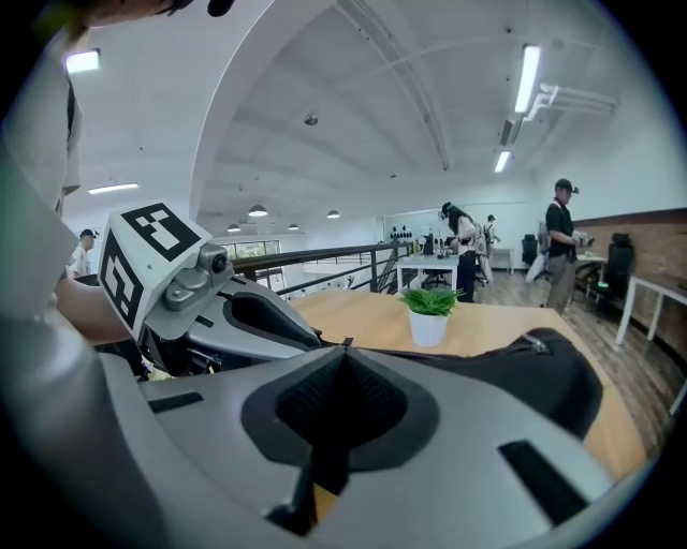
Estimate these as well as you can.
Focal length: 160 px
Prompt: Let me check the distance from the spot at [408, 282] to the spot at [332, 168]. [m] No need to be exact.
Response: 3.92m

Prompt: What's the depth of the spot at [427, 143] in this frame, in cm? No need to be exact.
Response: 316cm

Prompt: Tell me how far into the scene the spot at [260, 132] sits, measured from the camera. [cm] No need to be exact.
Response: 249cm

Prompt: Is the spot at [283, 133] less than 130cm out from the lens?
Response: nope

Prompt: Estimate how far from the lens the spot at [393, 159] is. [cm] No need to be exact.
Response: 402cm

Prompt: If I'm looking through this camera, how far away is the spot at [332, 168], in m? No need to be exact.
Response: 4.41m

